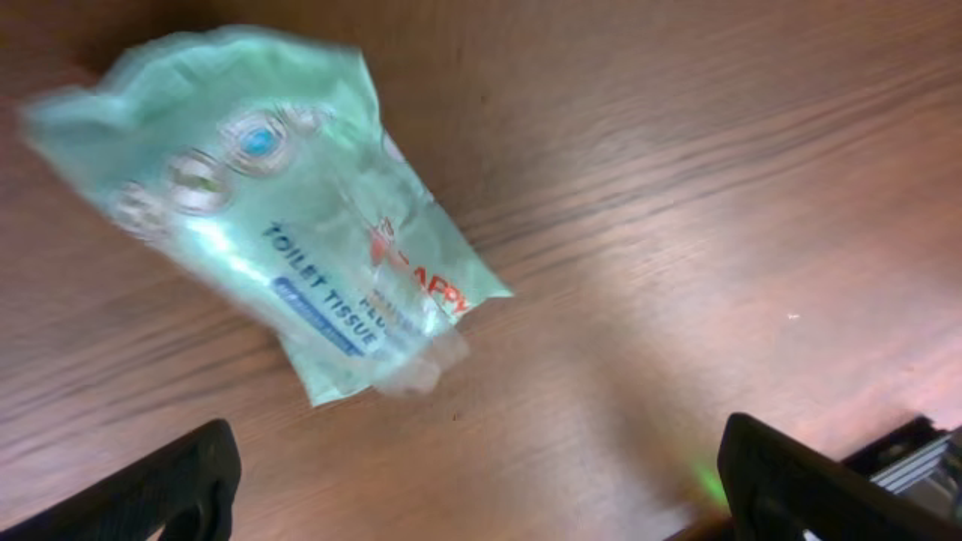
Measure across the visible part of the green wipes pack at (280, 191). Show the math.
Actual size ≈ 6.4 cm
Opposite edges: (202, 279), (374, 88)
Size in pixels = sqrt((374 - 202)^2 + (279 - 88)^2) = 257 px
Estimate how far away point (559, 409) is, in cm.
25.4
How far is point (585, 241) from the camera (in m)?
0.209
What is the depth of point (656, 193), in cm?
21.0
